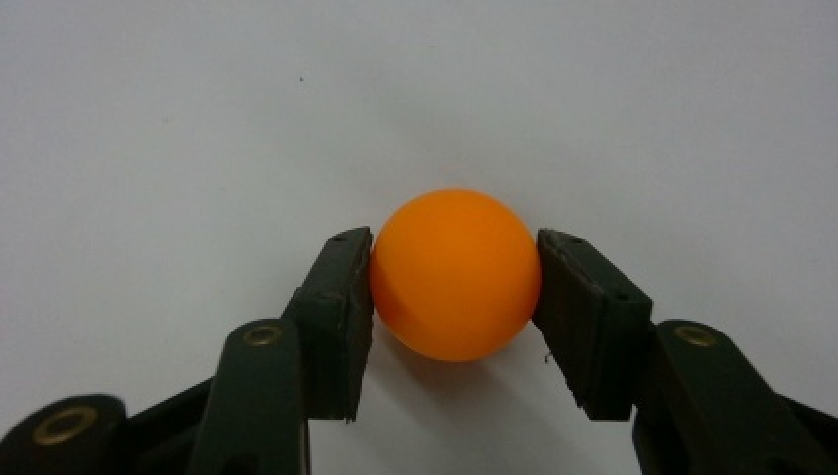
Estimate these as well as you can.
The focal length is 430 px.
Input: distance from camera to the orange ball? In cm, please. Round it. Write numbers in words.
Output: Eight centimetres
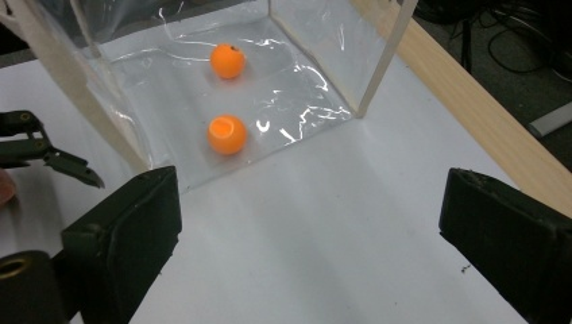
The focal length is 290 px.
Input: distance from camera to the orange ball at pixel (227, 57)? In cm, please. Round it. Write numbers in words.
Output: Thirty-four centimetres
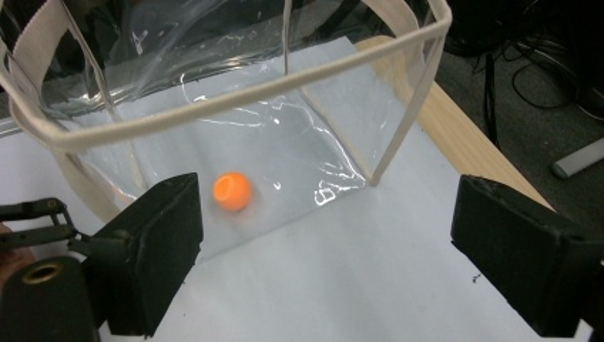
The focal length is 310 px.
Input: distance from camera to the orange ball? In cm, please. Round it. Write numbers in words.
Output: Thirty-two centimetres
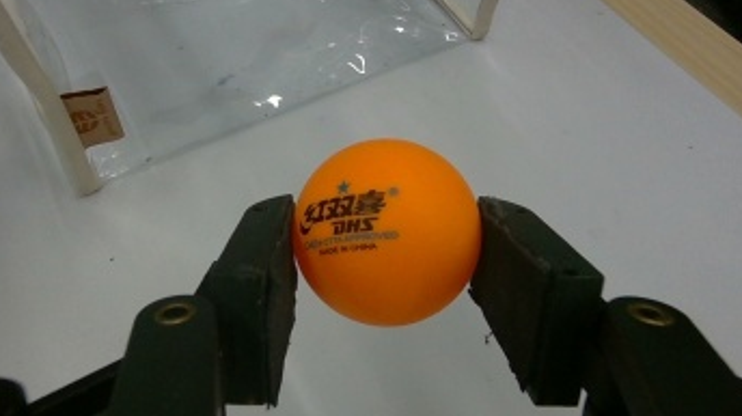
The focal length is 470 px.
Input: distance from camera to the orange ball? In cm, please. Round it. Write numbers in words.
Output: Seven centimetres
